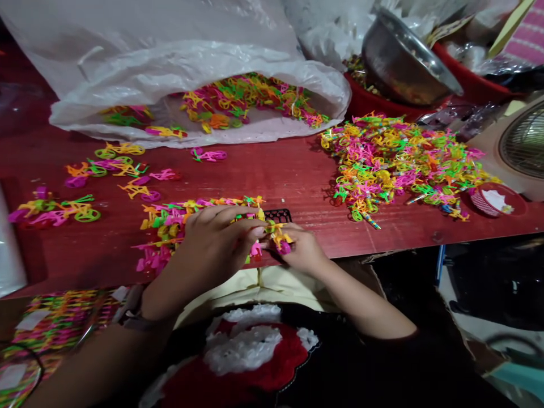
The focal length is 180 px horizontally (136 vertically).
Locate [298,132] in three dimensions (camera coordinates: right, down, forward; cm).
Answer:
(8.0, -27.9, 51.6)

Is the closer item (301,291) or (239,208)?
(239,208)

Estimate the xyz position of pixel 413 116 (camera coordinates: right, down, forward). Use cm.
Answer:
(46.2, -37.8, 50.8)

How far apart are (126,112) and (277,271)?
61.6cm

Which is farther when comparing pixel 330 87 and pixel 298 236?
pixel 330 87

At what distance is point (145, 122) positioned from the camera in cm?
50.2

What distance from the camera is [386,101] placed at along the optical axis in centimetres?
44.8

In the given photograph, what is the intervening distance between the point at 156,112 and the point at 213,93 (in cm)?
16.9

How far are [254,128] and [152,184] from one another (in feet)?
1.06

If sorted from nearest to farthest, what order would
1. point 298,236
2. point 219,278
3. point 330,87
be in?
point 219,278 < point 298,236 < point 330,87

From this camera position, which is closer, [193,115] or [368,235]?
[368,235]

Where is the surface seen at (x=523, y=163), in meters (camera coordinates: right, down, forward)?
(0.743, -0.158, 0.404)

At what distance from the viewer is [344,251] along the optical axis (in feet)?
1.13

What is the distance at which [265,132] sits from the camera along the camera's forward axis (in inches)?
20.13

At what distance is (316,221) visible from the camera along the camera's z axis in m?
0.39

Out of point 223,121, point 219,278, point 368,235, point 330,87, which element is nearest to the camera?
point 219,278

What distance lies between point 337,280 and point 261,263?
14.1 cm

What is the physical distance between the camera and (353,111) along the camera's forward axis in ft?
1.87

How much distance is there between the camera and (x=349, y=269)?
2.266 feet

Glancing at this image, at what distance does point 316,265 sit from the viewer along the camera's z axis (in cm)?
28.4

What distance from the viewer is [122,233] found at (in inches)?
14.66

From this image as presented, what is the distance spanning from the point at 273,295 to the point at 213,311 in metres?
0.12

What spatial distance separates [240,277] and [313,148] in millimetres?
486
